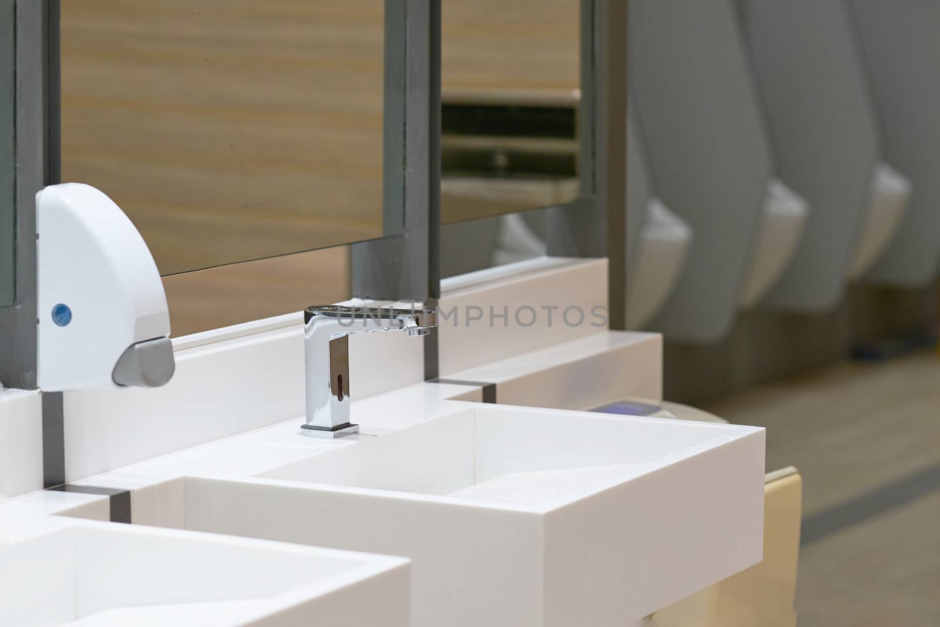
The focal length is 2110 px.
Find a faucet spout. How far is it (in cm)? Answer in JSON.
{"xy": [336, 358], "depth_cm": 242.3}
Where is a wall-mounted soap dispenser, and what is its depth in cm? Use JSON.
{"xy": [96, 296], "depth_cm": 204.1}
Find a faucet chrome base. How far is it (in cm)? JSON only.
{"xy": [329, 431], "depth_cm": 241.5}
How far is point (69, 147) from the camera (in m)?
2.191
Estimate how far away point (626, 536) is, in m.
2.210
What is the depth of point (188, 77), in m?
2.379
